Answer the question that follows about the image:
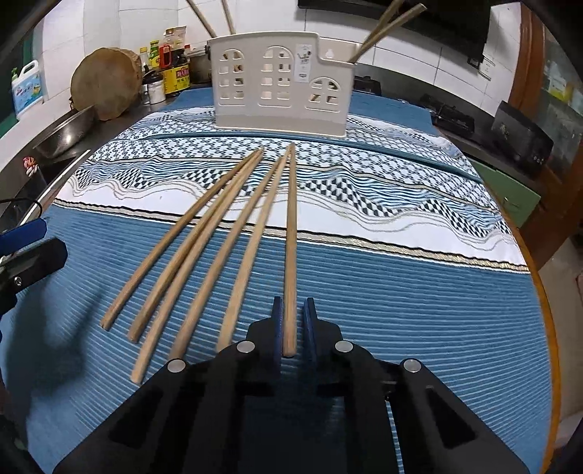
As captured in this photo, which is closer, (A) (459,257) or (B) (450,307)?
(B) (450,307)

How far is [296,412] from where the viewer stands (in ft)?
0.30

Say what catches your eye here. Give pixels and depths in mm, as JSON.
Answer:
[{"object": "blue patterned mat", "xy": [401, 292], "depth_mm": 139}, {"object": "cream house-shaped holder", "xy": [281, 84], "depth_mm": 224}]

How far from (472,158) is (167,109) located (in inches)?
35.91

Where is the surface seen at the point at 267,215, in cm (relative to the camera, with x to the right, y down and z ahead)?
(-1.8, -2.6, 17.8)

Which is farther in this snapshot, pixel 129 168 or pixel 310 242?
pixel 129 168

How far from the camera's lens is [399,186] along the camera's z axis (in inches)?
8.61

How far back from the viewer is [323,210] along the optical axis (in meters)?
0.18

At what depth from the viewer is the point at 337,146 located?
264 millimetres

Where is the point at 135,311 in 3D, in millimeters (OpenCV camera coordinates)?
(-104, 43, 121)

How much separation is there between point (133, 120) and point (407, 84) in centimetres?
112.4

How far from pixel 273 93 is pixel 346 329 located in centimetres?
27.3

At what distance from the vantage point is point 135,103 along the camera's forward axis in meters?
0.56

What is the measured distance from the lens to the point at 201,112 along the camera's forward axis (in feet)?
1.18

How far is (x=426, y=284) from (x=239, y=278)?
0.13 m

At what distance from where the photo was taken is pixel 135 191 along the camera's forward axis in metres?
0.20

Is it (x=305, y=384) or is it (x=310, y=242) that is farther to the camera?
(x=310, y=242)

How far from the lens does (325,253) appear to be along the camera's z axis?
0.16 m
